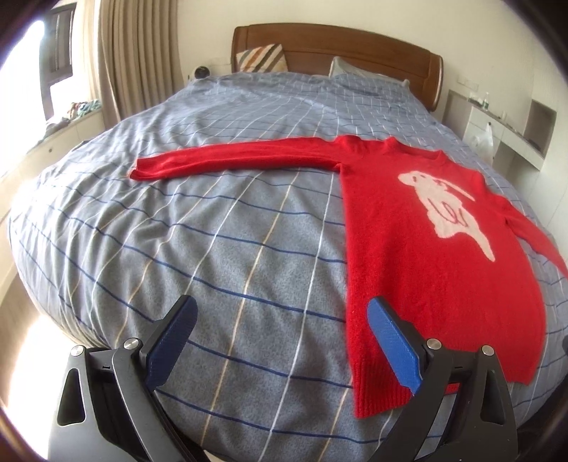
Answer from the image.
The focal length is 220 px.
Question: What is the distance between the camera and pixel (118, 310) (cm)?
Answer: Approximately 14.5 centimetres.

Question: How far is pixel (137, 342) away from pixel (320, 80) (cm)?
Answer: Approximately 151.9 centimetres.

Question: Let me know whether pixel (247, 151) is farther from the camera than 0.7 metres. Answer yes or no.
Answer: No.

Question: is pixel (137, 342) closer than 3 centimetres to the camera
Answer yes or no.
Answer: No.

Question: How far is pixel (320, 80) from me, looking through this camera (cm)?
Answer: Approximately 113.2 centimetres.

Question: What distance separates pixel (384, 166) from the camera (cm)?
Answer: Approximately 33.2 centimetres.

